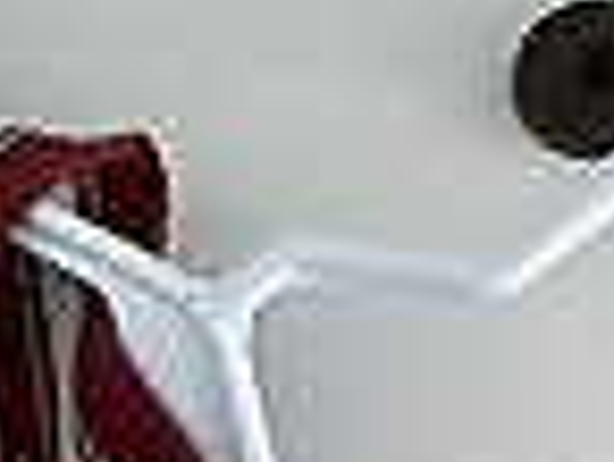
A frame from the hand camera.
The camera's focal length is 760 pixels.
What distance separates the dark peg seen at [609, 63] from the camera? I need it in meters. 0.183
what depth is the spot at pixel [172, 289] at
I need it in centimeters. 14.0
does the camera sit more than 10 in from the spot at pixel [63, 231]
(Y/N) N
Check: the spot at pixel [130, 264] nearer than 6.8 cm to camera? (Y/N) N
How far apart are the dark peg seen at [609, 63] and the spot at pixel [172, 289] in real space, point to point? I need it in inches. 4.7
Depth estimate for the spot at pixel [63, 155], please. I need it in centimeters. 15.9
